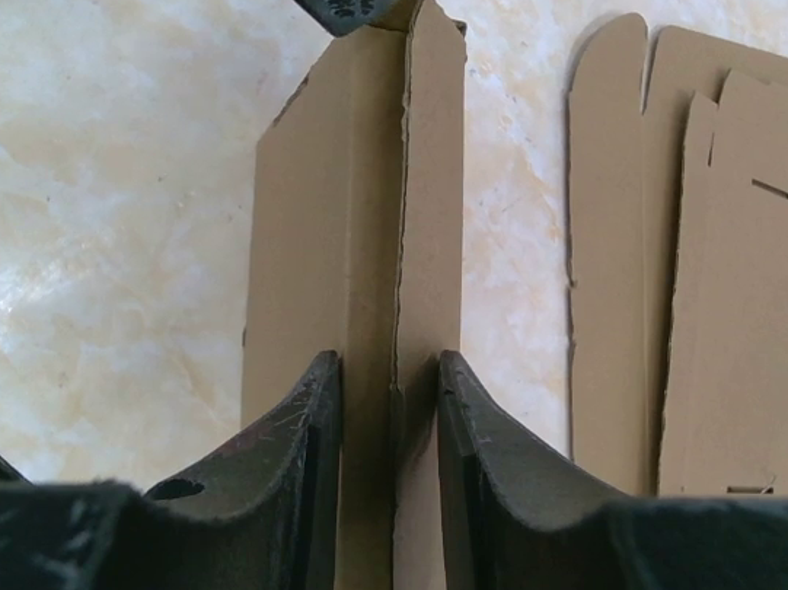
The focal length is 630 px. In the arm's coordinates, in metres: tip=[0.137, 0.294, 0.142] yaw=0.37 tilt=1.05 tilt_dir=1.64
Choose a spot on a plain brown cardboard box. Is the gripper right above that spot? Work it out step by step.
Plain brown cardboard box: pixel (356, 229)
Spot straight below the gripper: (392, 363)
Gap right in the picture ≈ -0.013 m
Gap up in the picture ≈ 0.030 m
Picture right, in the arm's axes = (cos(yaw), sin(yaw)) = (cos(0.37), sin(0.37)) = (0.932, 0.362)
Picture up, in the arm's axes = (-sin(yaw), cos(yaw)) = (-0.362, 0.932)
Move = gap right × picture right + gap up × picture up = -0.013 × (0.932, 0.362) + 0.030 × (-0.362, 0.932) = (-0.023, 0.023) m
Goal = tip + move = (0.137, 0.294) + (-0.023, 0.023) = (0.114, 0.317) m
Length of the move = √((-0.023)² + 0.023²) = 0.033 m
Lined up (within 0.02 m)? 0.033 ≥ 0.02, so no
